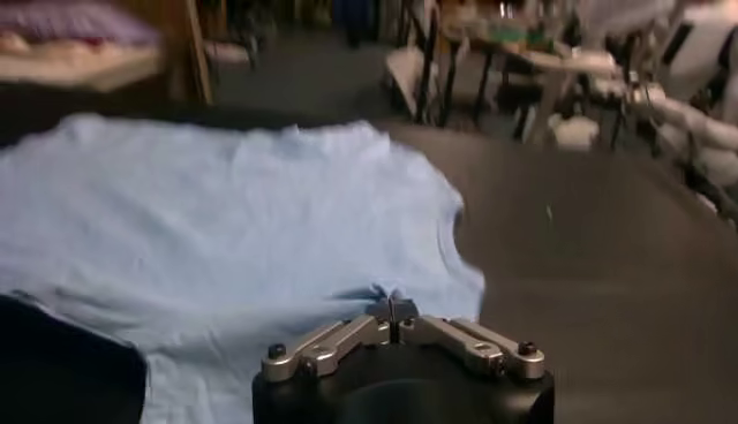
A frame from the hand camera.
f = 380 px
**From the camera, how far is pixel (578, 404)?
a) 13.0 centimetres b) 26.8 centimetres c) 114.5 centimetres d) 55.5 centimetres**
b)

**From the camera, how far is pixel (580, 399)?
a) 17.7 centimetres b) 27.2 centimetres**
b)

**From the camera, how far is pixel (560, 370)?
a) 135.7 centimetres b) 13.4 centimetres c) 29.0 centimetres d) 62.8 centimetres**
c)

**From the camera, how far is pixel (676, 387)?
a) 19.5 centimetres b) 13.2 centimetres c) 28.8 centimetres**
c)

